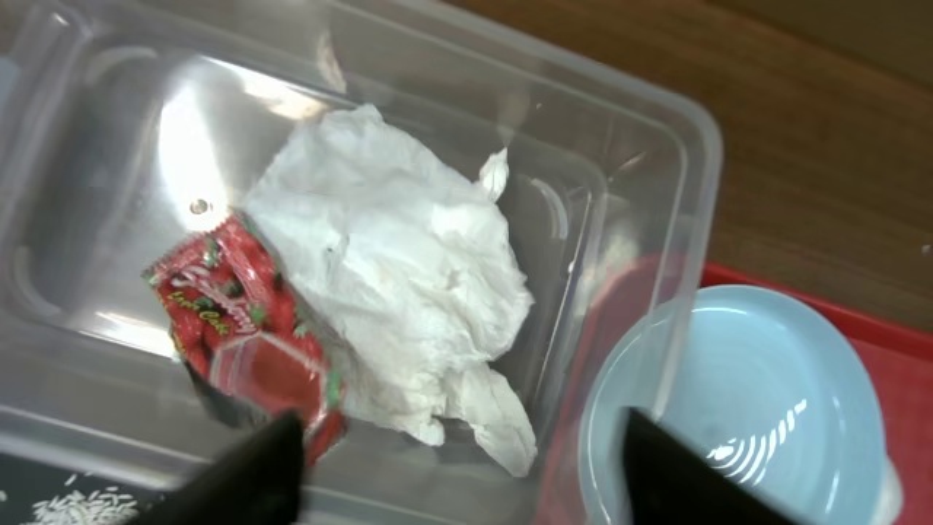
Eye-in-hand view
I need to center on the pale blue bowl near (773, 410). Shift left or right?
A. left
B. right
B
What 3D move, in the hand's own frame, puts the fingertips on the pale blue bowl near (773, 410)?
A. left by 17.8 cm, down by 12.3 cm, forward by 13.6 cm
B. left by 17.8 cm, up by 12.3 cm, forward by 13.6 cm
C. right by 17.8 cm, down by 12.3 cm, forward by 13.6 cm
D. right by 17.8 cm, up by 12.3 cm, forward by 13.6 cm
C
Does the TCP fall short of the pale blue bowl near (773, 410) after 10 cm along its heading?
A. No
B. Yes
B
